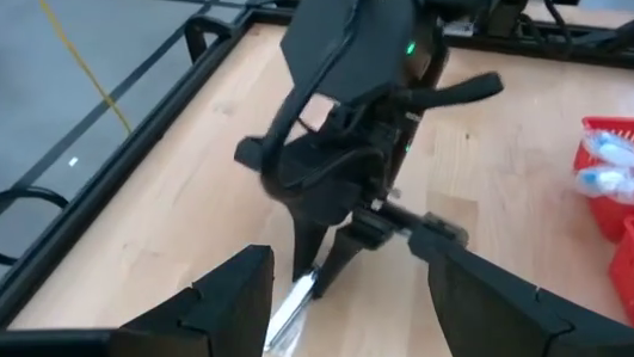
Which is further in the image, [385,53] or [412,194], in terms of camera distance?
[412,194]

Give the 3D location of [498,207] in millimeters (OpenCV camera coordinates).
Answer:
(169, 27, 360)

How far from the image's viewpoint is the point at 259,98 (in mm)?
481

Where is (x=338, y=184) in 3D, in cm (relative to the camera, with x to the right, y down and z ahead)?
(1.3, 0.4, 23.1)

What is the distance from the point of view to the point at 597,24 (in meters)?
0.569

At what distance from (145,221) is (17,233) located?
1369 millimetres

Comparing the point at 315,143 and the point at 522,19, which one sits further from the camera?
the point at 522,19

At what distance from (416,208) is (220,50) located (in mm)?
354

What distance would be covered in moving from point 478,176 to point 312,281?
20.1cm

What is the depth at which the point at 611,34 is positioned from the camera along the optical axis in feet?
1.653

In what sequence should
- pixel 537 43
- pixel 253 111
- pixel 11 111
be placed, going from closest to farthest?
pixel 253 111
pixel 537 43
pixel 11 111

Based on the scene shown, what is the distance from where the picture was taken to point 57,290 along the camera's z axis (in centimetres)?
31.4

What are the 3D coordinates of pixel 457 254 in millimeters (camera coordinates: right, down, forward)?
(34, 18, 93)

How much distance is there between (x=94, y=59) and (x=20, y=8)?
1032mm

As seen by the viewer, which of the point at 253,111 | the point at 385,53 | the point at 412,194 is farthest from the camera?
the point at 253,111

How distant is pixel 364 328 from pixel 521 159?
247 millimetres

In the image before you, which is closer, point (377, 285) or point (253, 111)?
point (377, 285)

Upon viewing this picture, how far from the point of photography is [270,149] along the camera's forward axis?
19.5 centimetres

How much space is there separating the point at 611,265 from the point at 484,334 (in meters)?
0.311

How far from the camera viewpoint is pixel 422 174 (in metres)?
0.389

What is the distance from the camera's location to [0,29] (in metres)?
2.406

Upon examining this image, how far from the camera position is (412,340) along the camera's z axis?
0.281m

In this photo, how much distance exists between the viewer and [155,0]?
2.593 metres
